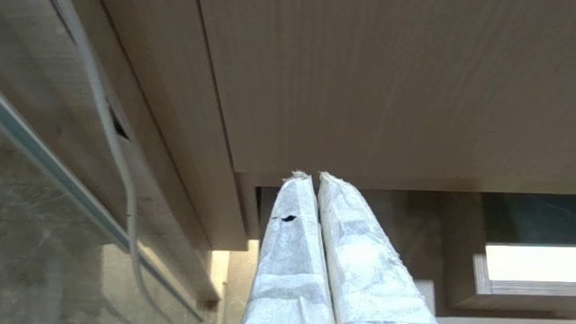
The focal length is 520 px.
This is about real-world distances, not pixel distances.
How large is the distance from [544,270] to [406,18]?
0.506 m

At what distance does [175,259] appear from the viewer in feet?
1.870

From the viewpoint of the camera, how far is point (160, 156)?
0.400 meters

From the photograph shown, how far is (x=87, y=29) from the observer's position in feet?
0.804

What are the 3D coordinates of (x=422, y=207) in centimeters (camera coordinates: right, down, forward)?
(17.4, 6.0, 66.7)

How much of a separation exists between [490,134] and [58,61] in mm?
308

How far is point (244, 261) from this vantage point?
87.0 centimetres

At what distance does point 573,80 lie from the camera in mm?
330

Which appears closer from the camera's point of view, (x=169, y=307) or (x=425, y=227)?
(x=169, y=307)

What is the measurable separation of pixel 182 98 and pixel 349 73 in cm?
11.5

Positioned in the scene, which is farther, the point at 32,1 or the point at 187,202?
the point at 187,202

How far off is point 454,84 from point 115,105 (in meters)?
0.211

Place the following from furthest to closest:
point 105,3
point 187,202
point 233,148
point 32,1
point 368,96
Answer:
point 187,202 → point 233,148 → point 368,96 → point 105,3 → point 32,1

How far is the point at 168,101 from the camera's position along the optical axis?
0.359 meters

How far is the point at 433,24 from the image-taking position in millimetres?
284

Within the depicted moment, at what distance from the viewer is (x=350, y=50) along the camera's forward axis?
12.07 inches

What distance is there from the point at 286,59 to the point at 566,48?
0.523ft

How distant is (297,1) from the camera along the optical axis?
271mm

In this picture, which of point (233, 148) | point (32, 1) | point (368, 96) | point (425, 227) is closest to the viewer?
point (32, 1)

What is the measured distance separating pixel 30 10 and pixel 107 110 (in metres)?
0.057

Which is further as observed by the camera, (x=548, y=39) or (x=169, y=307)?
(x=169, y=307)

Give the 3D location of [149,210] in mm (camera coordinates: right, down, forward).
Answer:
(-121, 42, 434)

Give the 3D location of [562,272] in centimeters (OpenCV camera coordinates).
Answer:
(34.9, 14.2, 64.9)
